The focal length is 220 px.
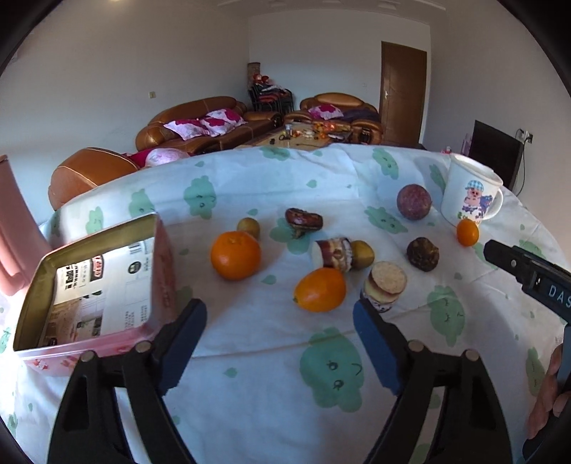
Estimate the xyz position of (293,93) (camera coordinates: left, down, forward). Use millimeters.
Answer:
(-271, -2953, 3548)

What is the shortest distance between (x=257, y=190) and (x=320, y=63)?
14.300ft

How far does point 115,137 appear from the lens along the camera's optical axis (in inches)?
66.49

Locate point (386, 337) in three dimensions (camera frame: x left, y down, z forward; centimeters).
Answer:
(-4.2, 3.6, 7.3)

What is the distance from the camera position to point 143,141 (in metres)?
1.912

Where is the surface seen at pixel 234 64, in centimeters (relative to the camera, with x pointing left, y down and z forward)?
(83.1, -331.0, 295.8)

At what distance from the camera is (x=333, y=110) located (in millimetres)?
2950

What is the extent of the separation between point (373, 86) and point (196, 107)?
3.119 m

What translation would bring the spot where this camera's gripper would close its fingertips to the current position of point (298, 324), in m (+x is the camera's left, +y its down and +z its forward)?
(-0.015, 0.028, 0.032)

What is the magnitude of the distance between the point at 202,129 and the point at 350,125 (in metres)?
2.087

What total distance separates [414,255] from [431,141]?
4.123 m

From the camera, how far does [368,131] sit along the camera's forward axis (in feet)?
9.000

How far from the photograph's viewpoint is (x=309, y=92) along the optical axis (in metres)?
3.443

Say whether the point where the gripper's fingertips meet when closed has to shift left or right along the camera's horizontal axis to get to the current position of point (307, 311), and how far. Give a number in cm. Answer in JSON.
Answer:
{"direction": "right", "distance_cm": 2.4}

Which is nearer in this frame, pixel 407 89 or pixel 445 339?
pixel 445 339

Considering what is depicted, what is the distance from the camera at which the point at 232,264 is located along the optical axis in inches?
7.23

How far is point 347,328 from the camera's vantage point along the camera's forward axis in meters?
0.157

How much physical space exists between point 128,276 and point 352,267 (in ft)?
0.781

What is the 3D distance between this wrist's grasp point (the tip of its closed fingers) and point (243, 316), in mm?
54

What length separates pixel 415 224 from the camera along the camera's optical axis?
25.7cm

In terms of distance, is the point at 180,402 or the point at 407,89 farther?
the point at 407,89

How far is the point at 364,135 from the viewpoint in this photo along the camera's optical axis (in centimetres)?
279.0

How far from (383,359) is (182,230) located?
262 millimetres

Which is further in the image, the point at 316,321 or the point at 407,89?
the point at 407,89

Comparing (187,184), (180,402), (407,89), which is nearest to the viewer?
(180,402)

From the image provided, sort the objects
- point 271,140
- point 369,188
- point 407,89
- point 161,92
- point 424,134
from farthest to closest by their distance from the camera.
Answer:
1. point 424,134
2. point 407,89
3. point 161,92
4. point 271,140
5. point 369,188

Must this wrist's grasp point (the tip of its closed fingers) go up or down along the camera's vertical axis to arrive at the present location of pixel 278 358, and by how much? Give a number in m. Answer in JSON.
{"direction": "down", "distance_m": 0.047}
